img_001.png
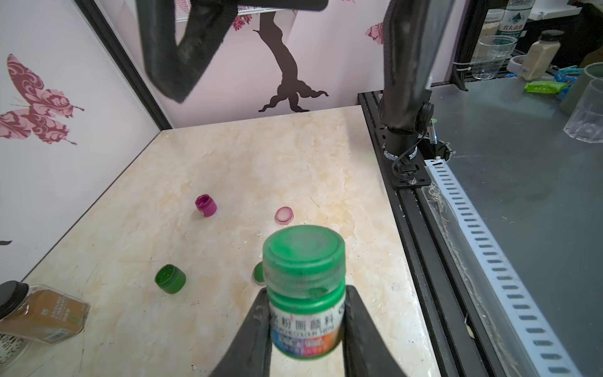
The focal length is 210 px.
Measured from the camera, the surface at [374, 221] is 372 mm away.
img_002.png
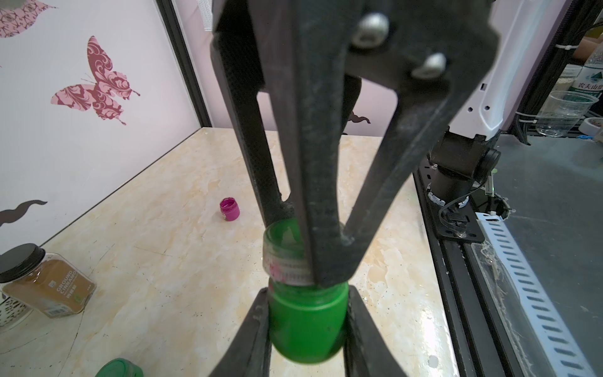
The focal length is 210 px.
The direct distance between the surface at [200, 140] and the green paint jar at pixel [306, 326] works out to 754 mm.
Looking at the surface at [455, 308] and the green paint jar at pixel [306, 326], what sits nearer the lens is the green paint jar at pixel [306, 326].
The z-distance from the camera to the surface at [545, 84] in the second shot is 525 mm.
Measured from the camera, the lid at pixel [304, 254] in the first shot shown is 78 mm away.
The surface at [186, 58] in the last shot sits 715 mm from the camera.
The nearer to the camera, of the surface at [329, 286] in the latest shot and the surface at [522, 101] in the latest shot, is the surface at [329, 286] in the latest shot.
